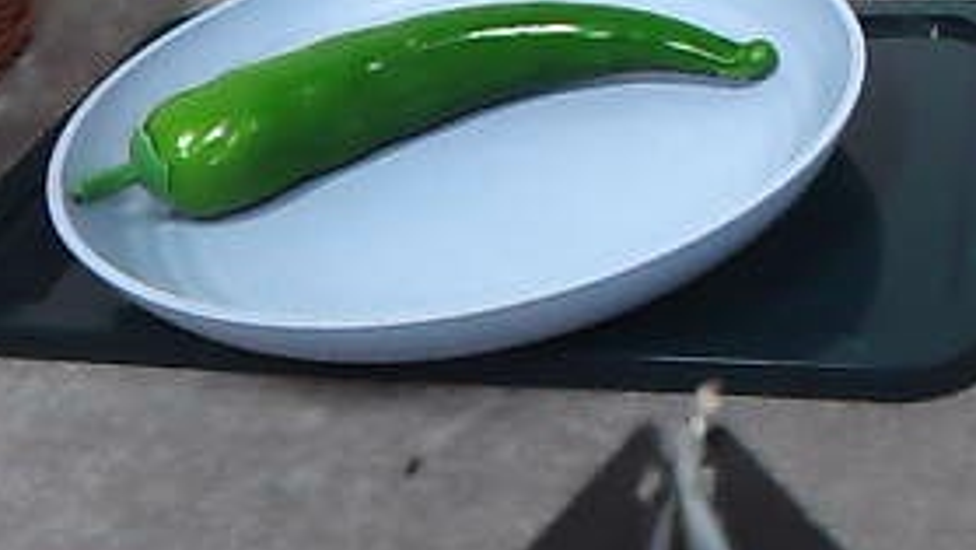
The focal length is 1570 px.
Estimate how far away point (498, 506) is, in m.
0.308
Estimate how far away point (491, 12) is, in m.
0.419
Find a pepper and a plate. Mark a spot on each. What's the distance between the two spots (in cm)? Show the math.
Pepper: at (267, 127), depth ≈ 38.5 cm
Plate: at (515, 225), depth ≈ 37.7 cm
Offset across the image ≈ 6.6 cm
Depth offset = 38.5 − 37.7 = 0.8 cm
Distance = √(offset across the image² + depth offset²) = √(6.6² + 0.8²) = 6.6 cm
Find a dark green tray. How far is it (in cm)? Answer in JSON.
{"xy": [879, 289], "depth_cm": 34.3}
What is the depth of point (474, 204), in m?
0.386
